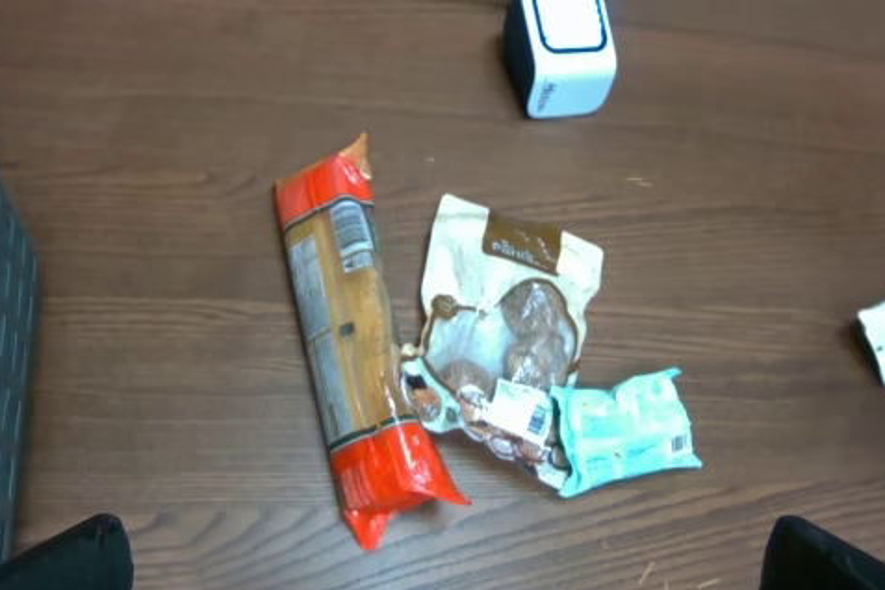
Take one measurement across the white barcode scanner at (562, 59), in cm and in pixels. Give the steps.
Physical size ≈ 10.9 cm
Opposite edges: (505, 59), (615, 59)
Apparent size = 615 - 505 = 110 px
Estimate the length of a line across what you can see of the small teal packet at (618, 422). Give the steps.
Physical size ≈ 6.7 cm
Opposite edges: (612, 391), (631, 477)
Apparent size = √((631 - 612)² + (477 - 391)²) = 88 px
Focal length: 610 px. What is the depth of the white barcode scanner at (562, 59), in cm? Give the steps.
Distance = focal length · physical size / apparent size = 610 · 10.9 / 110 = 60.4 cm
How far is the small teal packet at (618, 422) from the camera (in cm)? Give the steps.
Distance = focal length · physical size / apparent size = 610 · 6.7 / 88 = 46.4 cm
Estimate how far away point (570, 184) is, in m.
0.583
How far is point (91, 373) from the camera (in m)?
0.425
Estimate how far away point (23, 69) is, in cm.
51.6
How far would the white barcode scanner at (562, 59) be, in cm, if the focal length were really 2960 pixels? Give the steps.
Distance = focal length · physical size / apparent size = 2960 · 10.9 / 110 = 293.3 cm
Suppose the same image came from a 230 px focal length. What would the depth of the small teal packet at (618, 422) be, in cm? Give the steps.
Distance = focal length · physical size / apparent size = 230 · 6.7 / 88 = 17.5 cm
